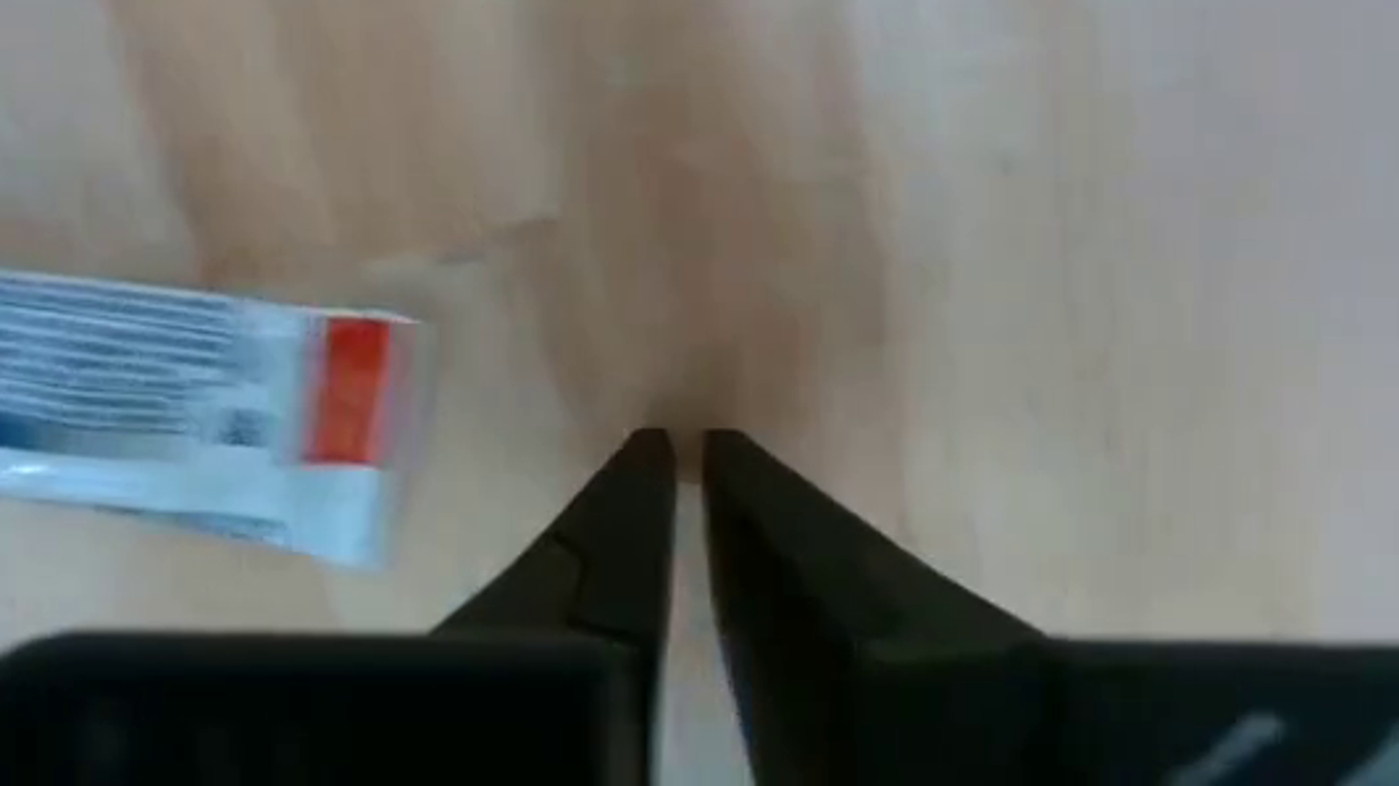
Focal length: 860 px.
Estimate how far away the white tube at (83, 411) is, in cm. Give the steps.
Actual size ≈ 2.7 cm
Edge pixels: (72, 503), (99, 281)
Size in pixels = sqrt((99 - 72)^2 + (503 - 281)^2) = 224 px
Depth = focal length * actual size / size in pixels = 860 * 2.7 / 224 = 10.4 cm
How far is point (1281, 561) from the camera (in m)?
0.118
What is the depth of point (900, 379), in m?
0.108
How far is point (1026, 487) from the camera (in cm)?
11.4
